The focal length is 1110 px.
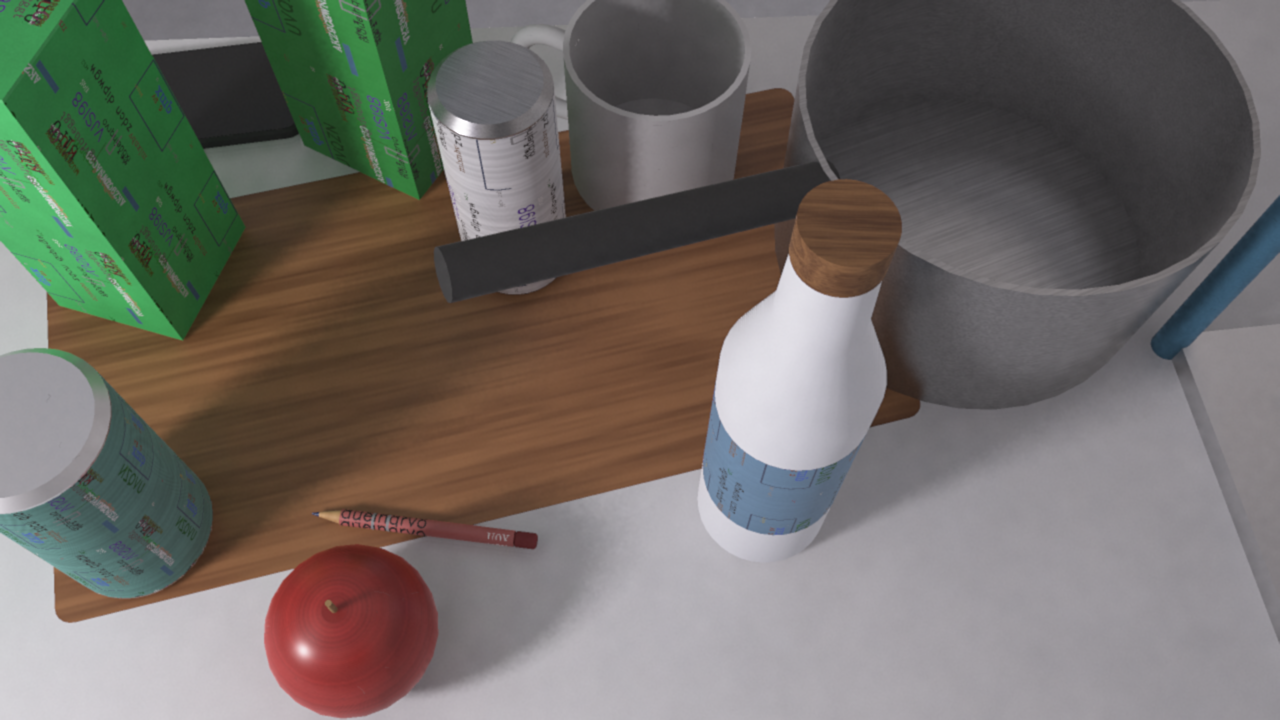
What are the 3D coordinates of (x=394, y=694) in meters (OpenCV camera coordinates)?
(-0.098, 0.134, 0.442)

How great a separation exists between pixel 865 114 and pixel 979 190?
7.7cm

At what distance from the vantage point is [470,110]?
17.90 inches

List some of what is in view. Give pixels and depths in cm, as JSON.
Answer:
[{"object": "bottle", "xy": [800, 379], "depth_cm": 36.3}, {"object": "can", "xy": [498, 139], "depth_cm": 45.4}]

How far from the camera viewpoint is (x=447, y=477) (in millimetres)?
524

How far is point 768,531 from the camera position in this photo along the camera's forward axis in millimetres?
468

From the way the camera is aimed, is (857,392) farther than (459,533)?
No

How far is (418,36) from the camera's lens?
0.520 meters

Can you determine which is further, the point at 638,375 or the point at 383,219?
the point at 383,219

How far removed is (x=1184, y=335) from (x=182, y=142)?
482 millimetres

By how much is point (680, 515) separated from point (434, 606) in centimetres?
12.2

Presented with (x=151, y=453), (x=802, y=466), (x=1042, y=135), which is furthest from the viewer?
(x=1042, y=135)

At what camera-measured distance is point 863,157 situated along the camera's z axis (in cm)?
60.8

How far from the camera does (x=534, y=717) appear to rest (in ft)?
1.559

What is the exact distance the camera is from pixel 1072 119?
1.971 ft

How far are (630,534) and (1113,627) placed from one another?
0.220 meters

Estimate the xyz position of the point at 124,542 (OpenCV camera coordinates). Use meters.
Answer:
(-0.207, 0.073, 0.445)

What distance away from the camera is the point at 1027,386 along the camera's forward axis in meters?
0.521
